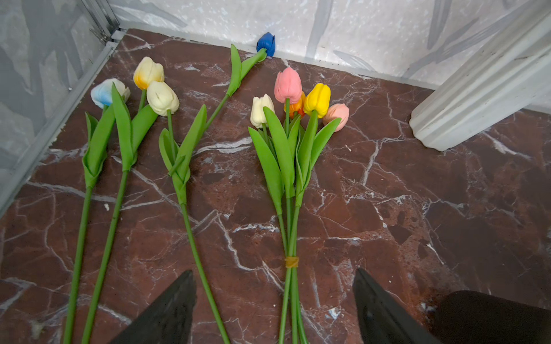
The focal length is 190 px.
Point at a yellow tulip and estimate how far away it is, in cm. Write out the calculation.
Location: (316, 103)
Edges: (315, 110), (322, 83)
Span in pixels = sqrt((322 - 315)**2 + (110 - 83)**2) = 28 px
Real span ~ 3.7 cm
Distance = focal length * real span / span in pixels = 190 * 3.7 / 28 = 25.1 cm
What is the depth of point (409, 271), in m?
0.237
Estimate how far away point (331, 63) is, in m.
0.394
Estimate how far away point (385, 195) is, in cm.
27.4
